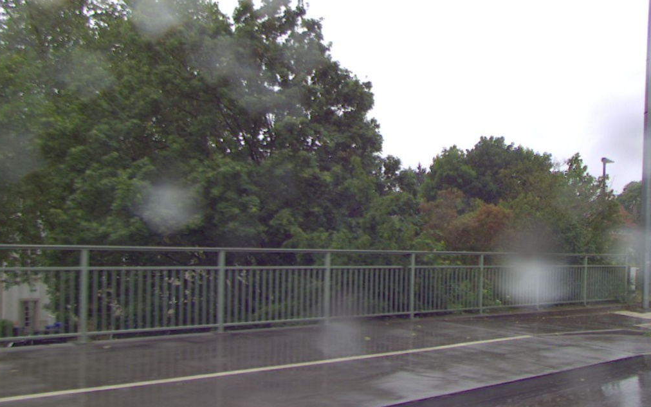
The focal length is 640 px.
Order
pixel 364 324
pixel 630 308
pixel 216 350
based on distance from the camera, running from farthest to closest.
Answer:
pixel 630 308 > pixel 364 324 > pixel 216 350

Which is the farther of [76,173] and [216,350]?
[76,173]

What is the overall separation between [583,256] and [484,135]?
3816 centimetres

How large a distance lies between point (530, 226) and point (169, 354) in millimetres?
10919

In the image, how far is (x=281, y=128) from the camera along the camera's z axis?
15972 millimetres

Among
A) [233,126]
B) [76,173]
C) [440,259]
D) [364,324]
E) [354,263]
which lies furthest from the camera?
[233,126]

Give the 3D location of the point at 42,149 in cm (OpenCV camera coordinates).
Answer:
(-854, -154, 1956)

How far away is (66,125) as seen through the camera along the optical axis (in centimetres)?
1947

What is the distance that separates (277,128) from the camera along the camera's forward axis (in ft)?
52.4

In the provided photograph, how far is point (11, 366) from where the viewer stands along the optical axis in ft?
26.6

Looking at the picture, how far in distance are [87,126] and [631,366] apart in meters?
15.1

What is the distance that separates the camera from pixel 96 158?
699 inches

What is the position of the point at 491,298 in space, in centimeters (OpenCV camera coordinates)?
(368, 202, 1397)

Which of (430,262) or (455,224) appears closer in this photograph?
(430,262)

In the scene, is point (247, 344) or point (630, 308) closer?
point (247, 344)

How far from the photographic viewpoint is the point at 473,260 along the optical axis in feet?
50.6

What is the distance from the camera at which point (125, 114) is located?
748 inches

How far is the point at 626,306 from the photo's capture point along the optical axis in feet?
55.4

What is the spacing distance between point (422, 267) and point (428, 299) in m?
0.77

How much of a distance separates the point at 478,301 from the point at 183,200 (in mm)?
7351

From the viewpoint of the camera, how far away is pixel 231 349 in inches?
330

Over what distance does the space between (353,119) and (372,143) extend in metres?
0.91

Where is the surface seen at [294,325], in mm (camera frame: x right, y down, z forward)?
(-532, 2004, 10805)
